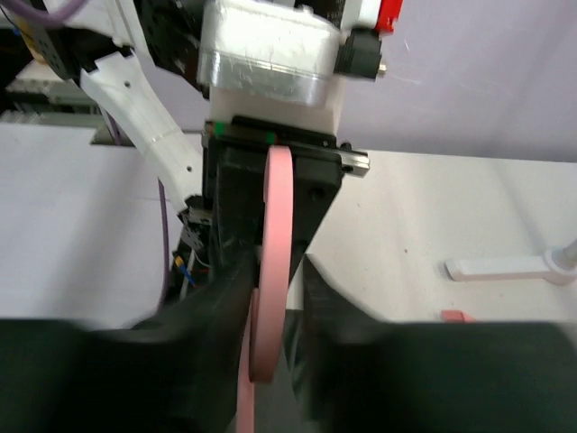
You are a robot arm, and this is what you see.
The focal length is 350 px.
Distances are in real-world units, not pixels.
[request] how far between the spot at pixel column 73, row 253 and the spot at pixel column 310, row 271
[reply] 570 mm
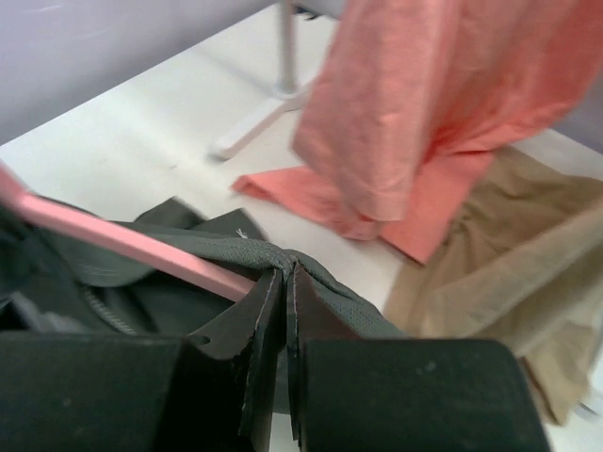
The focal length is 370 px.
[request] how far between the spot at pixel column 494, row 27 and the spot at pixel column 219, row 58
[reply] 552 mm
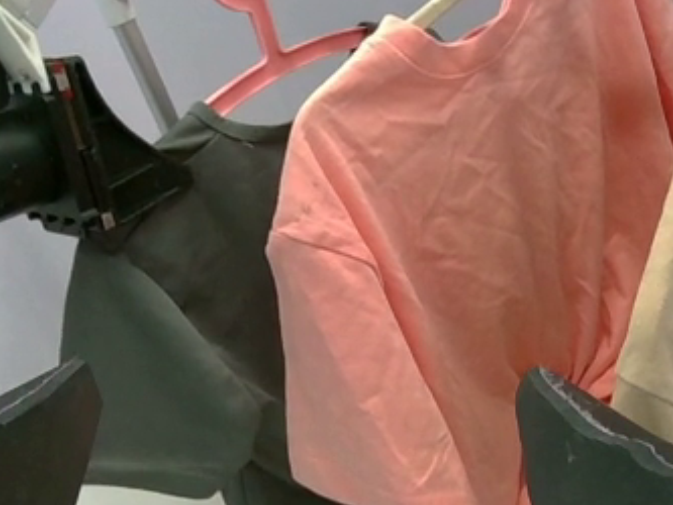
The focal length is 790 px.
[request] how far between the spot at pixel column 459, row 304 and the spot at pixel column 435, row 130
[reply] 119 mm
